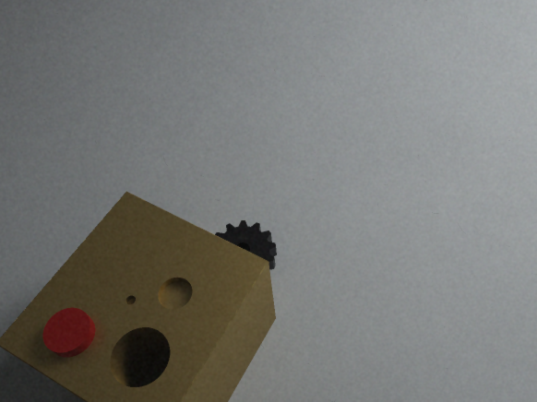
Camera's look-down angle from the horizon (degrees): 58 degrees
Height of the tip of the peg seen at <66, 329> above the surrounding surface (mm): 7mm
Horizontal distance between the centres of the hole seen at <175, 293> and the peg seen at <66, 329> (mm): 46mm
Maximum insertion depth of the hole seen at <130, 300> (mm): 3mm
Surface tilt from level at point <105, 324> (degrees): 0 degrees
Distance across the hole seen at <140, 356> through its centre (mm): 25mm
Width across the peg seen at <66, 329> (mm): 19mm
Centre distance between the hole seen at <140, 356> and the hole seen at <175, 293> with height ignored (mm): 30mm
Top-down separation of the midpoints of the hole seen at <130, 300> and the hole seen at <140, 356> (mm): 26mm
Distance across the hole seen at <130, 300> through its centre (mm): 4mm
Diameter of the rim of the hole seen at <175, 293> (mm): 15mm
